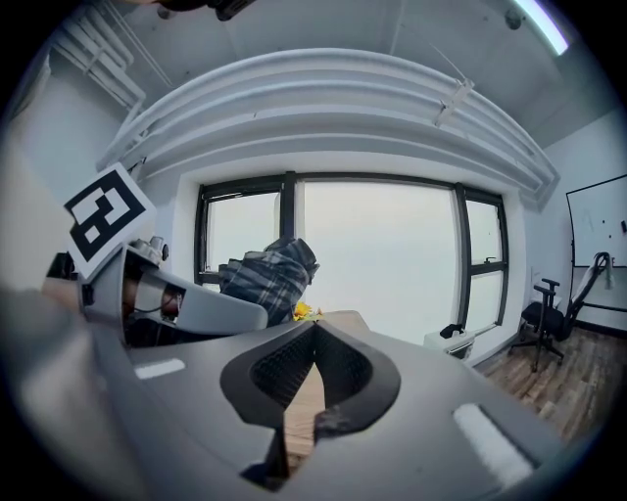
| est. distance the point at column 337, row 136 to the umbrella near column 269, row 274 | 113.3cm |
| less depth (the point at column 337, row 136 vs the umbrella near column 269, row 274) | the umbrella near column 269, row 274 |
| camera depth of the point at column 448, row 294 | 110.4cm |
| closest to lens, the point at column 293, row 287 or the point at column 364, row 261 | the point at column 293, row 287 |
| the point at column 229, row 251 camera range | 124.0cm |
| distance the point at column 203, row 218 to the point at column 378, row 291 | 173.9cm |
